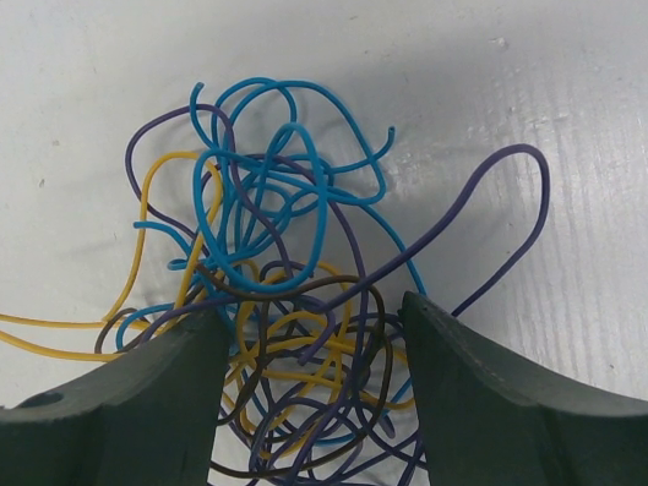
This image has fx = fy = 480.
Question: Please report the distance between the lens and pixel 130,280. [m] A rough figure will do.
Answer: 0.17 metres

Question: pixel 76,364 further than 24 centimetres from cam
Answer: No

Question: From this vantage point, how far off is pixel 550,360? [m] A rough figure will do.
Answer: 0.14 metres

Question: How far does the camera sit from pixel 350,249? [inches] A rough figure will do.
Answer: 6 inches

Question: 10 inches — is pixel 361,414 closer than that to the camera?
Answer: Yes

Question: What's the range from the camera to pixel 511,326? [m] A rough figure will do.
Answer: 0.15 metres

